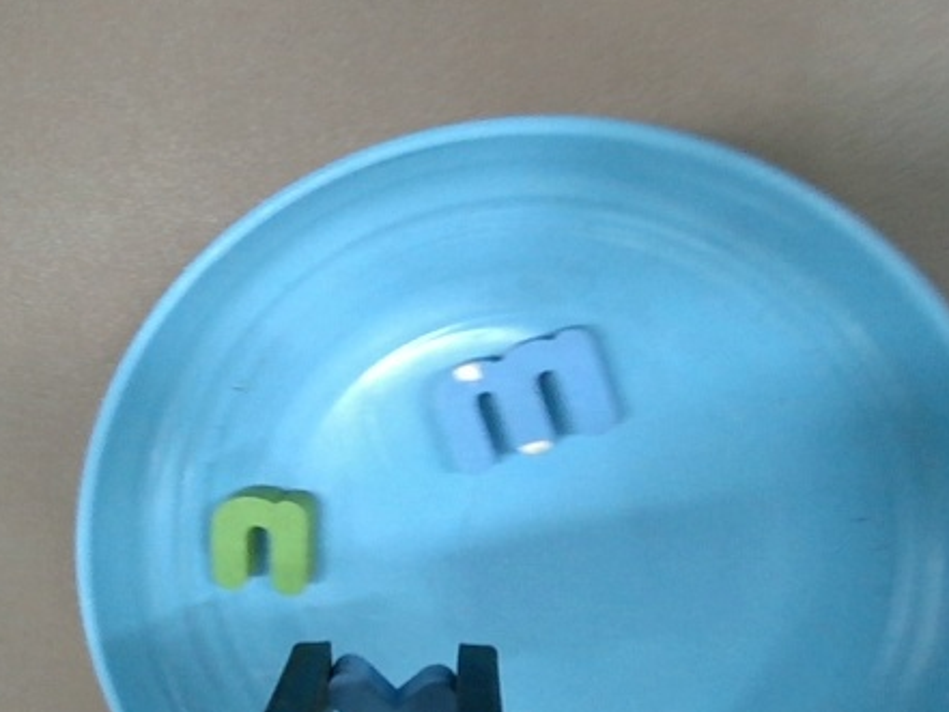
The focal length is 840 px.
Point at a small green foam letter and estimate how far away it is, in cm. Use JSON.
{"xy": [252, 517], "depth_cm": 19.4}
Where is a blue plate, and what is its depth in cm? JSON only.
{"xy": [765, 581], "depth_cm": 19.2}
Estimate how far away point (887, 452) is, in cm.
17.7
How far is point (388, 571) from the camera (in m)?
0.20
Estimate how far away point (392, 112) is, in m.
0.18
